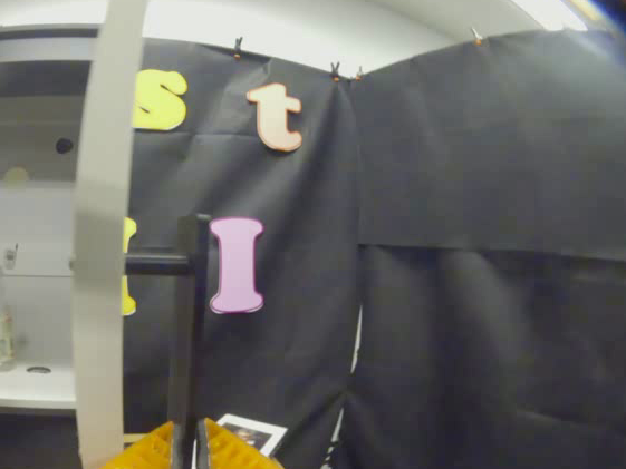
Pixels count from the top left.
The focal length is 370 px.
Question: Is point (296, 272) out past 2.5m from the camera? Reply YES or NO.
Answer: NO

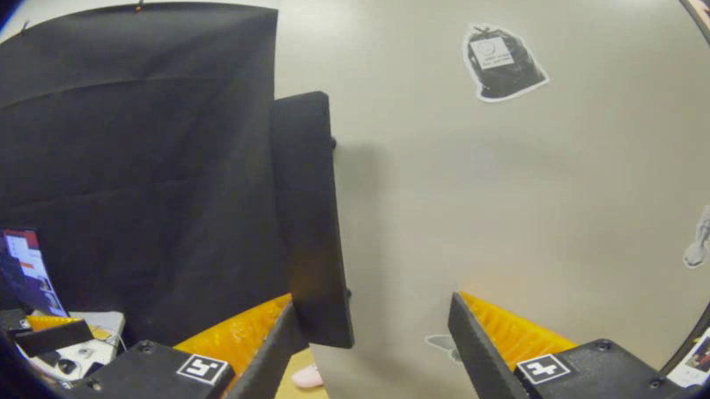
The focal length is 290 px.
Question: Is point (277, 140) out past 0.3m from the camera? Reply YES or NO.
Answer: NO

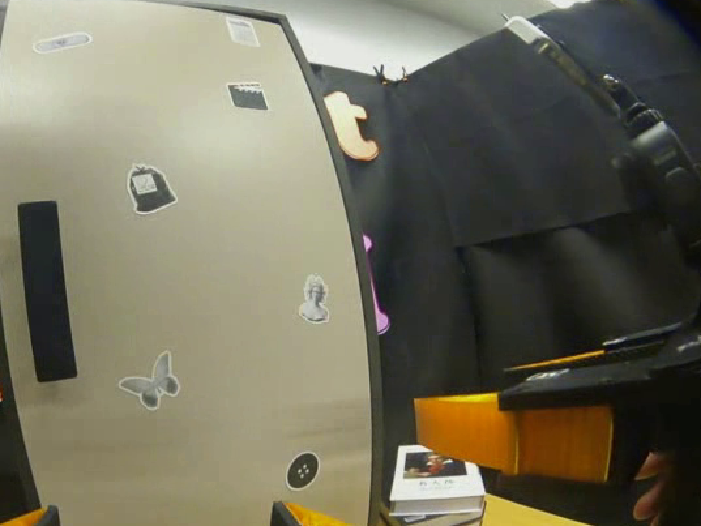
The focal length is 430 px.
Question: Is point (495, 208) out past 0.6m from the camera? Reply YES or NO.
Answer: YES

